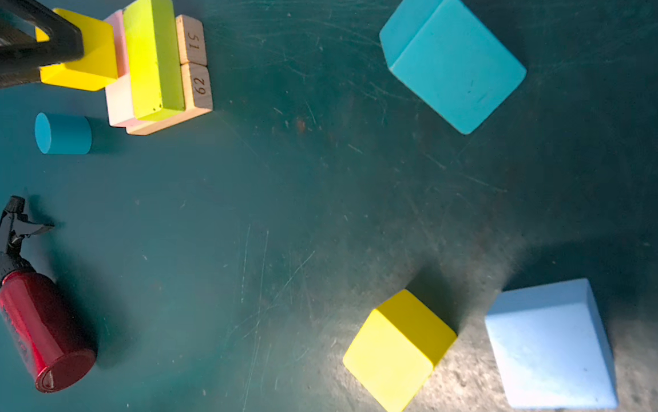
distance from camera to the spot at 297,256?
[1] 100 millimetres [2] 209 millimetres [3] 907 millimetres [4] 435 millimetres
[2] 209 millimetres
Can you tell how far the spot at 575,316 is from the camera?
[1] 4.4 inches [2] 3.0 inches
[1] 4.4 inches
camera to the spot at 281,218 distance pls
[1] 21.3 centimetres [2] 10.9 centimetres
[1] 21.3 centimetres
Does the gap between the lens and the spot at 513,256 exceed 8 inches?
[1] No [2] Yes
[1] No
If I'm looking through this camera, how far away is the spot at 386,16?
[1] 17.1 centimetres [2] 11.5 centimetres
[1] 17.1 centimetres
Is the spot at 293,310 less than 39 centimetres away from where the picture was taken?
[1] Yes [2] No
[1] Yes
